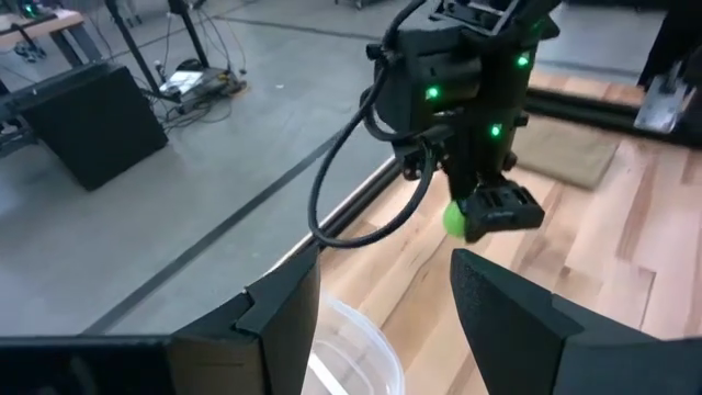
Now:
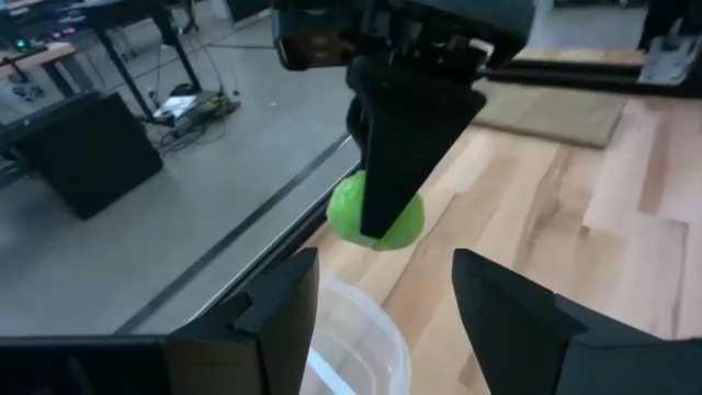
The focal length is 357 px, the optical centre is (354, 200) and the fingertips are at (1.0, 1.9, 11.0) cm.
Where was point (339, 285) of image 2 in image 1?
[341, 306]
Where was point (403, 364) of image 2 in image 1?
[399, 388]
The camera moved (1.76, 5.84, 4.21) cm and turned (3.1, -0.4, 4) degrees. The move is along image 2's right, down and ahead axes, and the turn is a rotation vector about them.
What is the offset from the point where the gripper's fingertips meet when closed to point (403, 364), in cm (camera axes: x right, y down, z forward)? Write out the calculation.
In image 1: (399, 388)
Lens distortion: small
With the camera's turn undone = (399, 388) rotated by (-3.1, 0.4, -4) degrees = (417, 410)
Parallax in y = 410 - 364 = 46 px
Pixels from centre = 410 - 200 = 210 px
Depth = (focal length * move down - pixels from centre * move ahead) / parallax = (357 * 5.84 - 210 * 4.21) / 46 = (2084.88 - 884.1) / 46 = 1200.78 / 46 = 26.1 cm
Right of the camera = (x - centre x) * depth / focal length = (403 - 354) * 26.1 / 357 = 3.6 cm
Down from the camera = (y - centre y) * depth / focal length = (364 - 200) * 26.1 / 357 = 12.0 cm
Offset = (right, down, depth) - fingertips = (3.6, 12.0, 26.1) - (1.0, 1.9, 11.0) = (2.6, 10.1, 15.1) cm
Between the fingers? no
